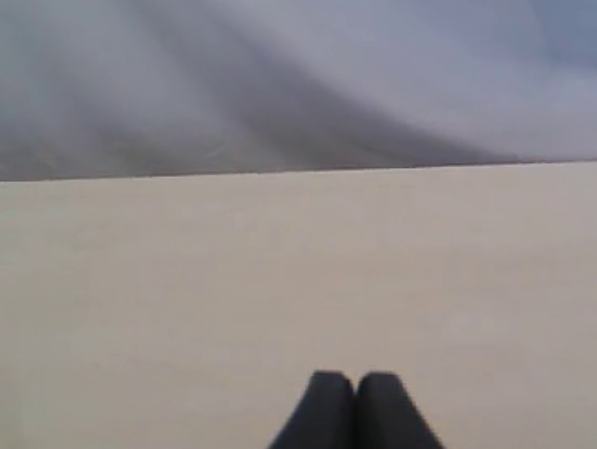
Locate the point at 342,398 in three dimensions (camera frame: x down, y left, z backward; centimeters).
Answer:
(2.3, -0.6, -10.7)

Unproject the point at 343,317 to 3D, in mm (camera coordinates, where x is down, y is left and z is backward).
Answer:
(59, -29, -512)

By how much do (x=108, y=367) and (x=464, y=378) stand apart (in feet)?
0.673

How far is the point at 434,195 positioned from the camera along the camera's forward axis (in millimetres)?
655

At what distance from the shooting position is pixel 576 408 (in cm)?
42.9

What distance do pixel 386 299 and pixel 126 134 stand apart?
2.531 ft

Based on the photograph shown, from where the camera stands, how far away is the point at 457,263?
562 millimetres

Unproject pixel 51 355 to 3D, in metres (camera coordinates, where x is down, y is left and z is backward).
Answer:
(0.078, 0.146, -0.492)

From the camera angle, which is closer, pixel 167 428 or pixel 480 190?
pixel 167 428

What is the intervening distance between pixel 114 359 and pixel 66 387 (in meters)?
0.032

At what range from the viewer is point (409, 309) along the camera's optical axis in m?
0.516

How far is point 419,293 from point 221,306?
0.130 metres

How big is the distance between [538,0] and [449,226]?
0.643 metres

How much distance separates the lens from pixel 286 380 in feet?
1.510

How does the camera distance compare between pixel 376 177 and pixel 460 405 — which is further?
pixel 376 177

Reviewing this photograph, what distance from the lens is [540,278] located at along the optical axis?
54.0 centimetres

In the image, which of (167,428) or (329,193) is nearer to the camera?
(167,428)

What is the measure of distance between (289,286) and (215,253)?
0.072 meters

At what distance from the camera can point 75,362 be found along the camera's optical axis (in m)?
0.485

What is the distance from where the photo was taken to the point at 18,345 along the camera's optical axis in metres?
0.502

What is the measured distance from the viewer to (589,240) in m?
0.580
